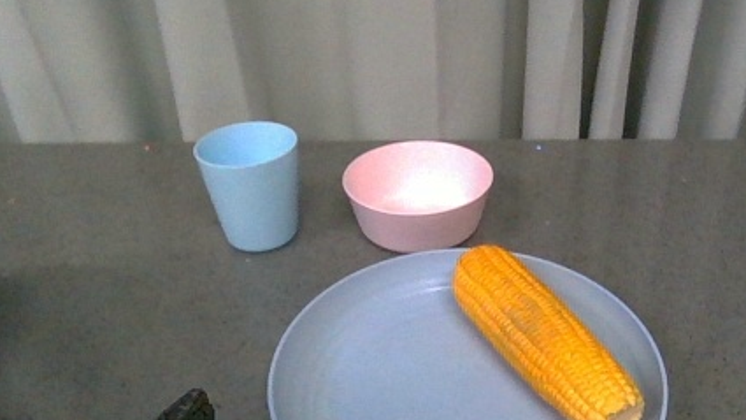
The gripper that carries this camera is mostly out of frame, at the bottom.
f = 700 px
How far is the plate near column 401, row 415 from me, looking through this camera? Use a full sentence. In camera coordinates, the plate has a depth of 0.405 meters.
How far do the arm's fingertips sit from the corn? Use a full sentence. The gap between the jaw tips and the corn is about 0.318 meters.
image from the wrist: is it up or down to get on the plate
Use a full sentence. For pointing at the plate, the required shift in the wrist image is down.
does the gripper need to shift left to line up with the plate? yes
